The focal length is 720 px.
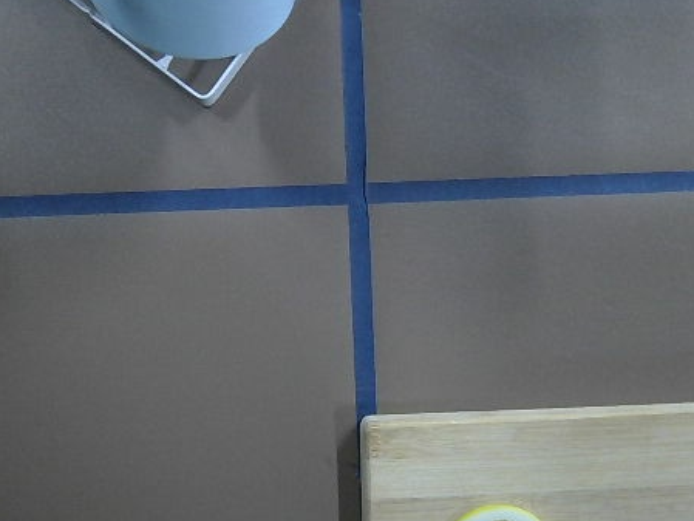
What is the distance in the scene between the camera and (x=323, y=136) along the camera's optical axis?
0.346m

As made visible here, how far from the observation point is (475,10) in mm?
356

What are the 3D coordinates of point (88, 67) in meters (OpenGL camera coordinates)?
(-0.121, 0.091, -0.337)

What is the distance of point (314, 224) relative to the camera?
0.344 meters

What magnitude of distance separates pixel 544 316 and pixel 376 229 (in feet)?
0.301

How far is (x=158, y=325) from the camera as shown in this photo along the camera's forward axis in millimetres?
335

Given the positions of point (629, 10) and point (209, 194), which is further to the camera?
point (629, 10)

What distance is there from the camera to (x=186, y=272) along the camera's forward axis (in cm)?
33.7

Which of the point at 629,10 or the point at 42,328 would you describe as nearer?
the point at 42,328

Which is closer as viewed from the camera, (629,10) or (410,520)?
(410,520)

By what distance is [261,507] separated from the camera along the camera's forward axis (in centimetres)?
33.5

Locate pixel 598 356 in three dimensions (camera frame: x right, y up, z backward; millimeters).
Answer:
(122, -47, -354)

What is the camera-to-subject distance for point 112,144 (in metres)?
0.337

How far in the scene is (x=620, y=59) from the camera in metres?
0.361

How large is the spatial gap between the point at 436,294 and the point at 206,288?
11.0 cm

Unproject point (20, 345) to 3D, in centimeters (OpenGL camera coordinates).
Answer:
(-15.3, -4.0, -32.8)

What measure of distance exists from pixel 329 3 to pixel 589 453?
0.802 ft

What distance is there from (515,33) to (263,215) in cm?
14.9

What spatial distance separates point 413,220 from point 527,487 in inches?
5.36

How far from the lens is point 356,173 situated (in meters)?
0.347

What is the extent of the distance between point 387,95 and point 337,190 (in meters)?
0.051
